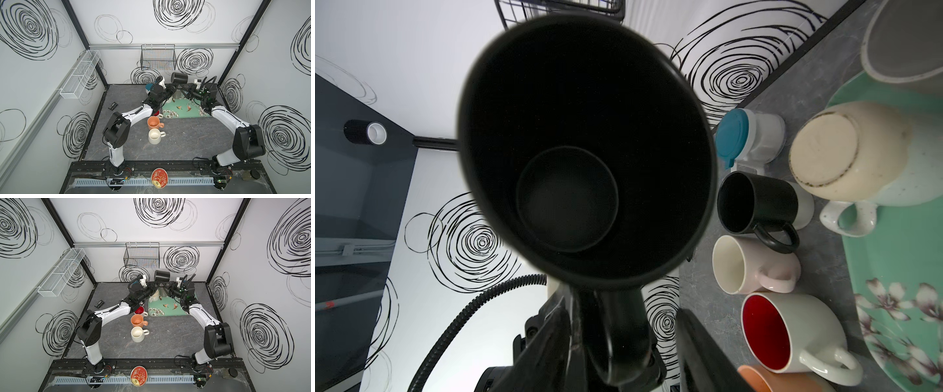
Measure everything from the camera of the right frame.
<question>Tell me how much farther the gripper must advance to line up with the small black mug at (756, 203). (Unit: centimeters)</question>
<answer>Measured along the approach axis, the fingertips are short of the small black mug at (756, 203) by 18.5 cm.</answer>
<question>Tell me how much farther the gripper must advance to line up with the teal-lidded jar at (747, 135). (Unit: centimeters)</question>
<answer>Measured along the approach axis, the fingertips are short of the teal-lidded jar at (747, 135) by 29.0 cm.</answer>
<question>Tell me how much farther the gripper must advance to line up with the pink mug at (750, 264). (Unit: centimeters)</question>
<answer>Measured along the approach axis, the fingertips are short of the pink mug at (750, 264) by 16.1 cm.</answer>
<question>Tell me how much farther the gripper must advance to line up with the red-lined mug at (791, 329). (Unit: centimeters)</question>
<answer>Measured along the approach axis, the fingertips are short of the red-lined mug at (791, 329) by 9.3 cm.</answer>
<question>Tell me how much farther the gripper must advance to line up with the cream mug at (844, 153). (Unit: centimeters)</question>
<answer>Measured along the approach axis, the fingertips are short of the cream mug at (844, 153) by 12.1 cm.</answer>
<question>In the tool frame, where vertically is the teal-lidded jar at (747, 135) compared with the gripper's line of pointing in centimeters?</question>
<answer>On the wrist cam picture, the teal-lidded jar at (747, 135) is away from where the fingers aim, vertically, by 0.8 cm up.</answer>
<question>Sideways distance, fingertips to the small black mug at (756, 203) in centimeters?</question>
<answer>Measured sideways from the fingers, the position of the small black mug at (756, 203) is 17.8 cm to the right.</answer>
<question>My fingers vs the teal-lidded jar at (747, 135): how far apart, left to right in centimeters?</question>
<answer>For the fingers to line up with the teal-lidded jar at (747, 135), the hand should shift 20.5 cm to the right.</answer>
